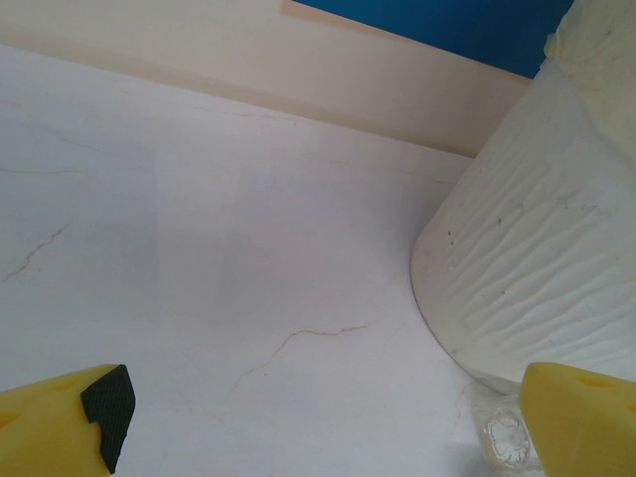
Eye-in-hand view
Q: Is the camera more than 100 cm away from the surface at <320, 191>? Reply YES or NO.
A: NO
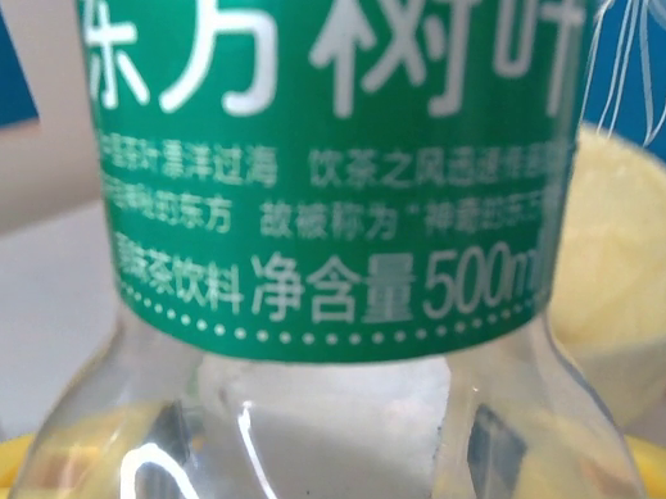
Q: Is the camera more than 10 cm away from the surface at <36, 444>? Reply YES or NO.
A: NO
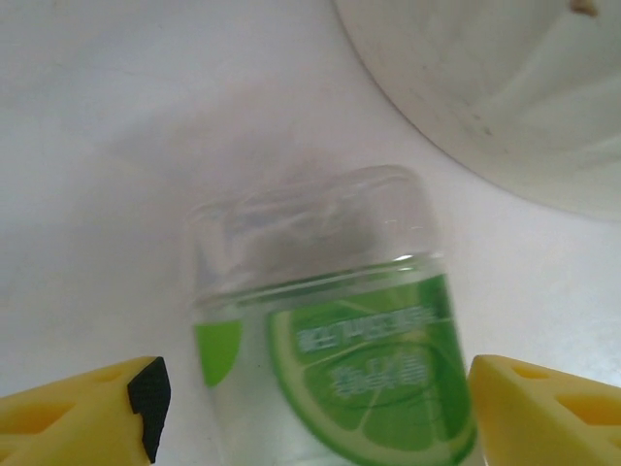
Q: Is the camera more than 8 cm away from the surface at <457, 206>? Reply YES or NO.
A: YES
